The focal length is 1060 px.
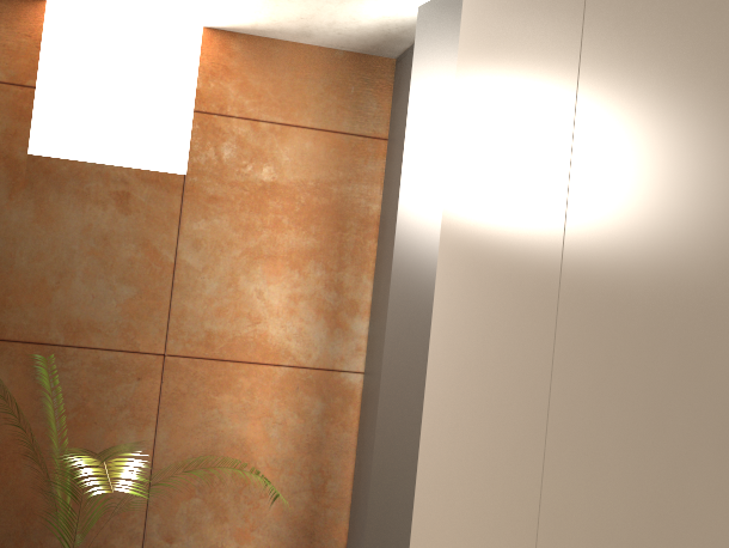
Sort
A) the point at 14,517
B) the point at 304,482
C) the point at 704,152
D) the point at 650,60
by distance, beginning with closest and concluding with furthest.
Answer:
the point at 704,152 → the point at 650,60 → the point at 14,517 → the point at 304,482

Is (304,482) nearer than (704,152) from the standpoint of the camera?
No

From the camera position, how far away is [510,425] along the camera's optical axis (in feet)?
7.04

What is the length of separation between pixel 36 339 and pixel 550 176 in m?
2.59

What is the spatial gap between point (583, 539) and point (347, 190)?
2.74m

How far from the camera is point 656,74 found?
1.70 meters

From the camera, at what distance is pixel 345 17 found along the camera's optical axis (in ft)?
12.8

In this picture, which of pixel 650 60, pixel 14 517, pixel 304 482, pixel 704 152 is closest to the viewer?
pixel 704 152

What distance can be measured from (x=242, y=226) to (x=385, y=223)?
1.89 feet

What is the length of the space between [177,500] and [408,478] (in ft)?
4.18

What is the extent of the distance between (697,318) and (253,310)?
2.90 meters

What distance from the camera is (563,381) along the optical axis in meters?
1.92

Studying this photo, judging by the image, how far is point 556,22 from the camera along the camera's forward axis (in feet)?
7.05

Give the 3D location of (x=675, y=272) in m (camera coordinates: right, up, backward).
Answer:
(0.47, 0.00, -1.58)

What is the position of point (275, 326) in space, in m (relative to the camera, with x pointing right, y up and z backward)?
(-0.36, -0.21, -4.28)

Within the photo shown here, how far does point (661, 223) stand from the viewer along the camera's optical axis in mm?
1634

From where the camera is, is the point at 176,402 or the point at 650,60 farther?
the point at 176,402

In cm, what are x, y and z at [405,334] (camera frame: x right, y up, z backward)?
(13, -19, -340)

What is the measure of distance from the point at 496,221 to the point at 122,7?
2.32 metres

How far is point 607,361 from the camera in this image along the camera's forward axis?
1.76 m

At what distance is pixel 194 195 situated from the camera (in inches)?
166

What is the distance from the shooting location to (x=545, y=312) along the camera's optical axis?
2.04m

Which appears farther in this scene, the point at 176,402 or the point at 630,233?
the point at 176,402
